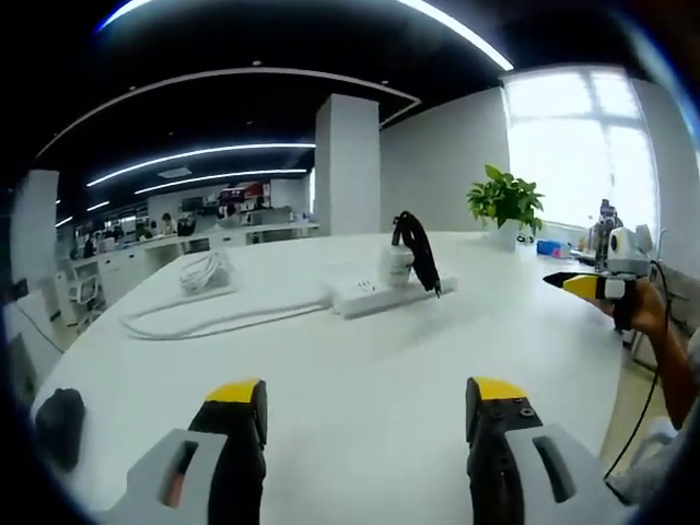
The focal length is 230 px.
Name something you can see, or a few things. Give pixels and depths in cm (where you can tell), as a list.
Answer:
- white desk [361,361]: 19.4 cm
- white power strip [388,293]: 29.8 cm
- white charger [397,266]: 29.5 cm
- bundled white cable [202,273]
- potted plant [505,202]: 79.5 cm
- black mouse [60,427]

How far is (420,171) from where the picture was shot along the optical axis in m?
3.15

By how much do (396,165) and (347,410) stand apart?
402.1 centimetres

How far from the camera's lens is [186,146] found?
10.344 feet

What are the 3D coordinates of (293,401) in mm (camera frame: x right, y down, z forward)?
(-47, 91, 143)

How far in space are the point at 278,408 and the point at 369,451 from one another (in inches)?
2.76

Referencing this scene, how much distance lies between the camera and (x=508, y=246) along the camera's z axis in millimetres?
857

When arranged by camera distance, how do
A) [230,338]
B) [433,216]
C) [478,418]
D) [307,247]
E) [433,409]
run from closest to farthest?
1. [478,418]
2. [433,409]
3. [230,338]
4. [307,247]
5. [433,216]

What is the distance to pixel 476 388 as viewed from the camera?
0.09m

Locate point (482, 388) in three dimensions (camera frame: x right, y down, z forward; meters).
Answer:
(0.057, 0.054, 0.088)

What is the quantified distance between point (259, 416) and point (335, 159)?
9.889 feet

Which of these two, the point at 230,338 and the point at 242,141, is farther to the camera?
the point at 242,141

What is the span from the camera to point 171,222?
2063mm

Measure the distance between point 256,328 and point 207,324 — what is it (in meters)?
0.07

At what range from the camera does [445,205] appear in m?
2.86

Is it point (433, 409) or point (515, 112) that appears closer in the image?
point (433, 409)

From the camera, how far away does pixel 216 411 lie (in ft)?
0.22

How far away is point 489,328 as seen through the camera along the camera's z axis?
233mm
